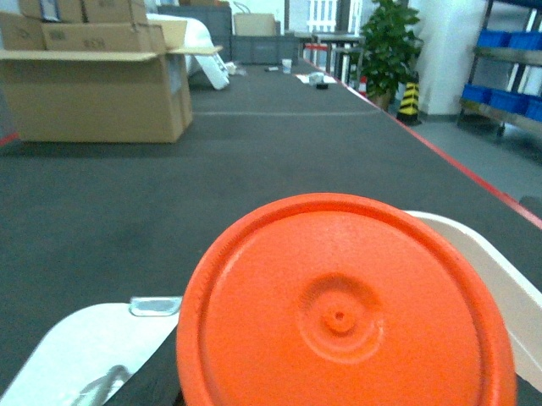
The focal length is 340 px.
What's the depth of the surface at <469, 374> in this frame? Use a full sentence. The depth at the surface at <469, 374> is 6.0 cm.
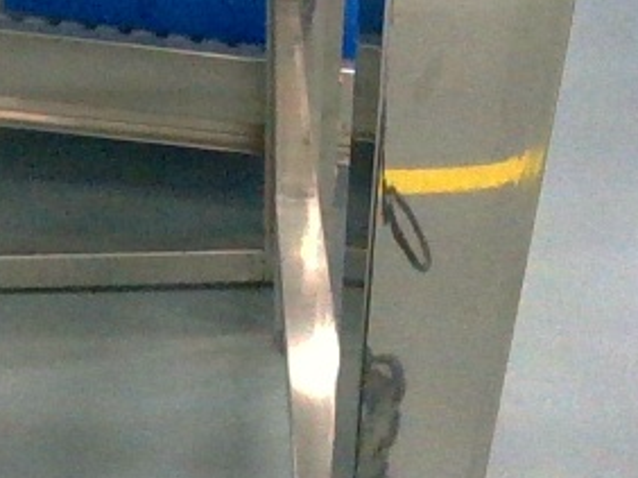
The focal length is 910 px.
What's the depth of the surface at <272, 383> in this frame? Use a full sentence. The depth at the surface at <272, 383> is 88.9 cm.
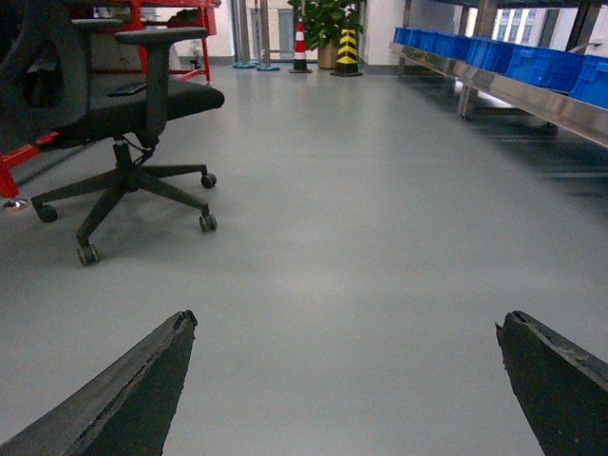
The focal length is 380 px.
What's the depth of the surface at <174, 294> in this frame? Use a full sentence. The depth at the surface at <174, 294> is 101.3 cm.
